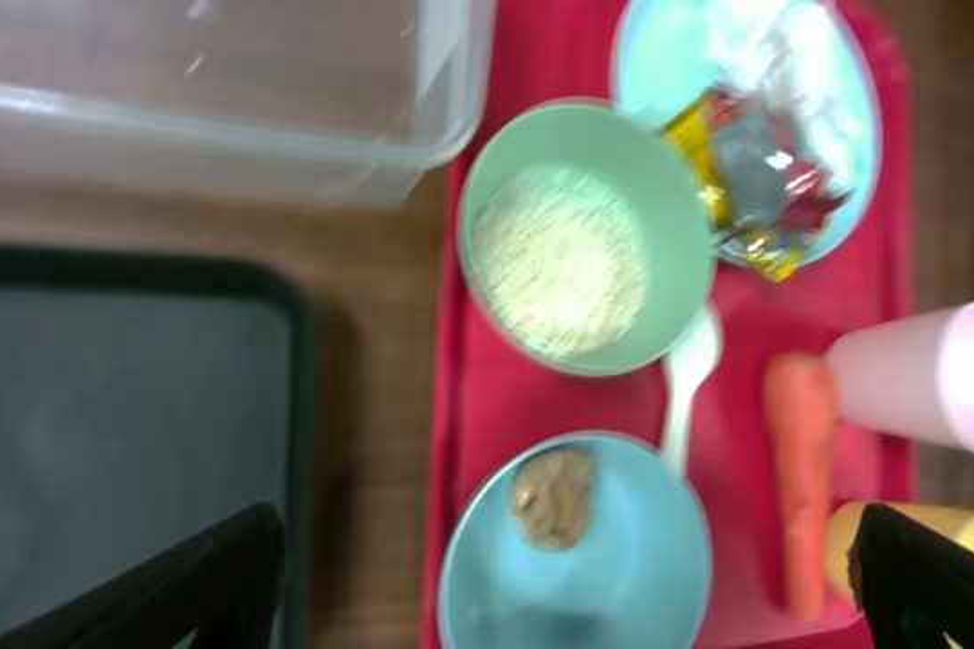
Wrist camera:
Input: Pushed sideways the short way to the frame's border, which border does the orange carrot at (799, 379) hit, left or right?
Output: right
Input: If the robot pushed the white spoon at (691, 357) sideways toward the pink cup at (937, 370), would it push to the left or right, as seen by the camera?
Output: right
Input: From the camera's view, to sweep the orange carrot at (799, 379) away from the gripper, do you sweep to the left?
Output: no
